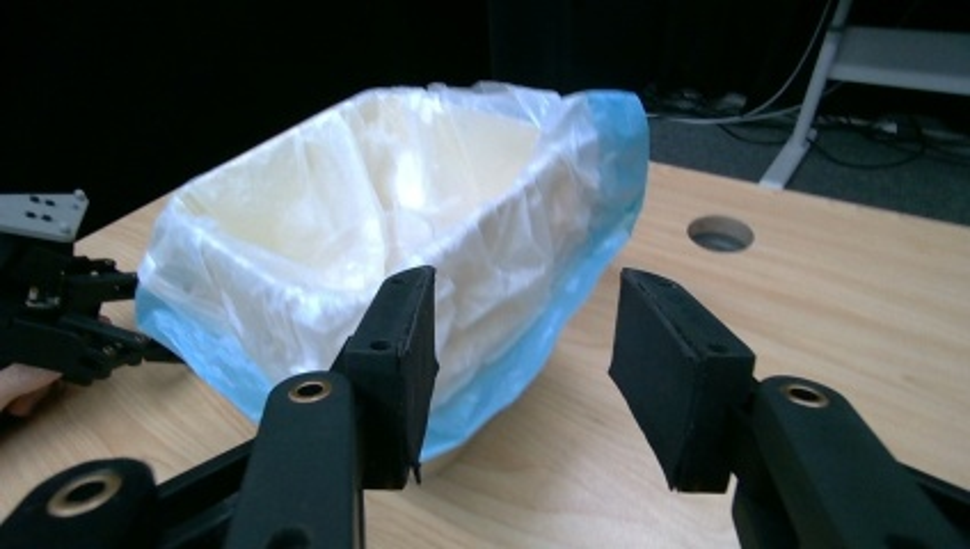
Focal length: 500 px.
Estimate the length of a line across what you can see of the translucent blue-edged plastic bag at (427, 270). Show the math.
Real size ≈ 21.7 cm
Edge pixels: (147, 253), (595, 281)
Size in pixels = √((595 − 147)² + (281 − 253)²) = 449 px
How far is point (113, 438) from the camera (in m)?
0.322
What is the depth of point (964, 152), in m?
1.581
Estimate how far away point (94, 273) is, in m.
0.362
